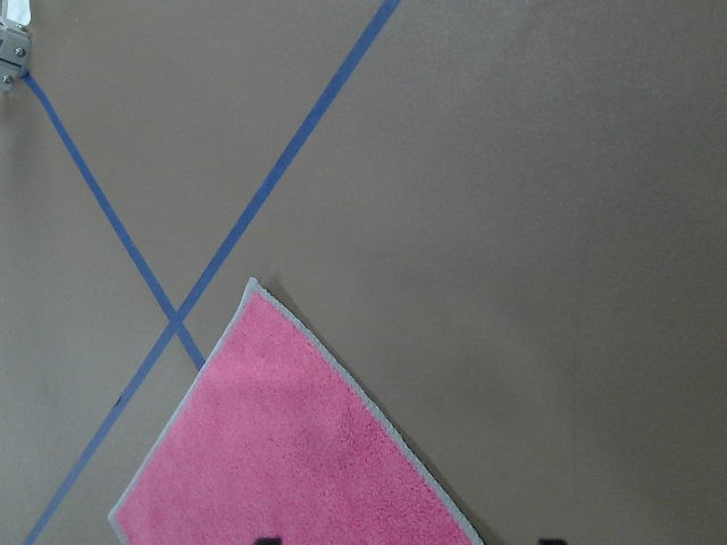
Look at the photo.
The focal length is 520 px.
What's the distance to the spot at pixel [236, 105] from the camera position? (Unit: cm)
36.5 cm.
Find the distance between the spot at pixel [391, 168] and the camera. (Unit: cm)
29.1 cm.
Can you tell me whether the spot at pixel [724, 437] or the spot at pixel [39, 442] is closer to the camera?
The spot at pixel [724, 437].
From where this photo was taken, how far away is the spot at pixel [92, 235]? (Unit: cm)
45.7 cm.
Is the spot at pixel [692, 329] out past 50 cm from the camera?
No.
